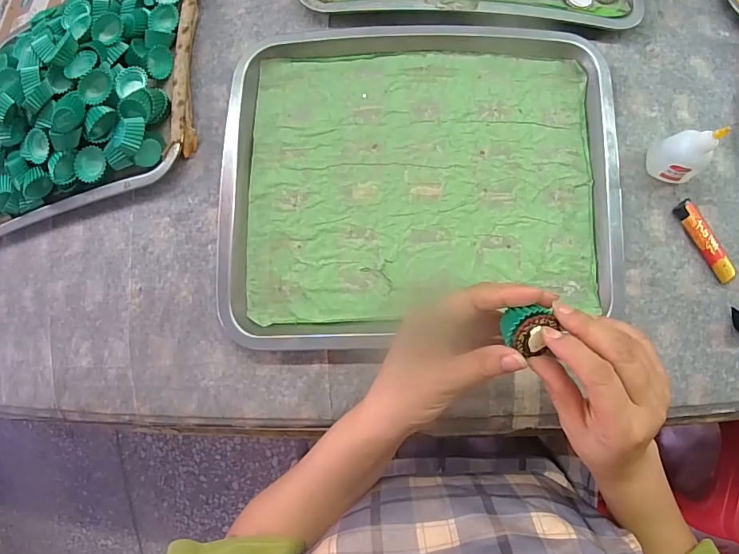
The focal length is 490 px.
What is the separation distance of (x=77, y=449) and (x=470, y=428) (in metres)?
1.33

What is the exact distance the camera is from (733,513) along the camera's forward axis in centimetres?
57.8

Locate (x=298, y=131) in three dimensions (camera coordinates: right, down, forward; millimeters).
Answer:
(-62, -122, 398)

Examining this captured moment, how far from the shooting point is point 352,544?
273 millimetres

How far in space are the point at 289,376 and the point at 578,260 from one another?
246 millimetres

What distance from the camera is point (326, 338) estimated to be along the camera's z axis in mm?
378

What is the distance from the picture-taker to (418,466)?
421 millimetres

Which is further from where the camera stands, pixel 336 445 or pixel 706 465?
pixel 706 465

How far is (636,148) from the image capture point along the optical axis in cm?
36.3

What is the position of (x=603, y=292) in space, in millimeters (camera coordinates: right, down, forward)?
(178, 9, 347)

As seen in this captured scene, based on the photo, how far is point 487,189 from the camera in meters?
0.38

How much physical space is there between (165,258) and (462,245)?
9.99 inches

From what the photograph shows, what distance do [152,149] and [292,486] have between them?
11.72 inches

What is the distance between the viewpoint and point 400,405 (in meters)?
0.29

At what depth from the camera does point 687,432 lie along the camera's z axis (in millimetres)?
809

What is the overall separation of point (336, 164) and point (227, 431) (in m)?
0.24

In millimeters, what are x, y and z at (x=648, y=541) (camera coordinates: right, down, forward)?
(198, 191, 276)

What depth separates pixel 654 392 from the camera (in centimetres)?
23.6

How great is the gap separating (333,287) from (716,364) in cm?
32.9
